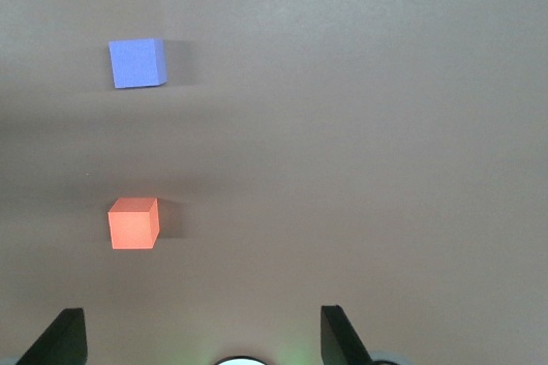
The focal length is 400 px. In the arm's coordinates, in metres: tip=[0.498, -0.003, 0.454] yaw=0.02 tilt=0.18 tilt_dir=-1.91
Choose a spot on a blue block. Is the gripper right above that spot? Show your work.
Blue block: pixel (139, 58)
Going straight down, the gripper lands at: (238, 124)
Offset right in the image ≈ -0.128 m
Offset up in the image ≈ 0.097 m
Image right, in the arm's axes = (cos(yaw), sin(yaw)) = (cos(0.02), sin(0.02)) = (1.000, 0.020)
Image up, in the arm's axes = (-sin(yaw), cos(yaw)) = (-0.020, 1.000)
Move = offset right × image right + offset up × image up = -0.128 × (1.000, 0.020) + 0.097 × (-0.020, 1.000) = (-0.130, 0.094) m
New position = tip + move = (0.498, -0.003) + (-0.130, 0.094) = (0.368, 0.091) m
Length of the move = √((-0.130)² + 0.094²) = 0.160 m
Lined up (within 0.02 m)? 0.160 ≥ 0.02, so no
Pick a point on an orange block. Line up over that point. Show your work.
Orange block: pixel (131, 215)
Going straight down, the gripper lands at: (238, 124)
Offset right in the image ≈ -0.156 m
Offset up in the image ≈ -0.127 m
Image right, in the arm's axes = (cos(yaw), sin(yaw)) = (cos(0.02), sin(0.02)) = (1.000, 0.020)
Image up, in the arm's axes = (-sin(yaw), cos(yaw)) = (-0.020, 1.000)
Move = offset right × image right + offset up × image up = -0.156 × (1.000, 0.020) + (-0.127) × (-0.020, 1.000) = (-0.153, -0.130) m
New position = tip + move = (0.498, -0.003) + (-0.153, -0.130) = (0.345, -0.133) m
Length of the move = √((-0.153)² + (-0.130)²) = 0.201 m
Lined up before moving (within 0.02 m)? 0.201 ≥ 0.02, so no
